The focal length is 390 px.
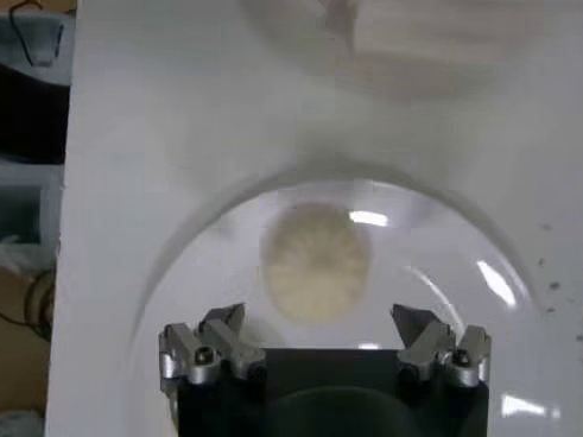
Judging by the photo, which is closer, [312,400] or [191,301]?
[312,400]

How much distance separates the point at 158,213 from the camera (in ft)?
1.018

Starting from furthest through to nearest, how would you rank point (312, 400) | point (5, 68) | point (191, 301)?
1. point (5, 68)
2. point (191, 301)
3. point (312, 400)

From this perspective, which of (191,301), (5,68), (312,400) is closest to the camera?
(312,400)

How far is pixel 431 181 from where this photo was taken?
31.3cm

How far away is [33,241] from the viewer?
0.795 m

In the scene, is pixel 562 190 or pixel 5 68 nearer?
pixel 562 190

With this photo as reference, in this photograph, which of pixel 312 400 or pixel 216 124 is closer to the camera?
pixel 312 400

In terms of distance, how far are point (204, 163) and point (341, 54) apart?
0.480ft

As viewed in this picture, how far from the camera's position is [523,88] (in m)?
0.324

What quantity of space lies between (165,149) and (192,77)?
6.4cm

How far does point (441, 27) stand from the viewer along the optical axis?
1.080 ft

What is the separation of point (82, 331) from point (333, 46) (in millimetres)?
304

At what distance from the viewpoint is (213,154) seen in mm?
316

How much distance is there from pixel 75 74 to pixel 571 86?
42.0 centimetres

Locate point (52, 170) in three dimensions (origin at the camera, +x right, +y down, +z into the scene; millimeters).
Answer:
(-477, -96, 785)

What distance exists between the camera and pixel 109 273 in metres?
0.305

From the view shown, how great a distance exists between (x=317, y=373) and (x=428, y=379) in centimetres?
4.3

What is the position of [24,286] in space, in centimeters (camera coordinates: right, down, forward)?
(-64.4, 16.5, 94.6)

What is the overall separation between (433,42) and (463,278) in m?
0.199

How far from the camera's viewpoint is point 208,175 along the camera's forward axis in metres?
0.314

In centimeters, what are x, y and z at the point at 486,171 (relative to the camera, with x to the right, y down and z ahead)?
(16.0, -3.8, 31.4)

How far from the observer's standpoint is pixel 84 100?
0.322 meters
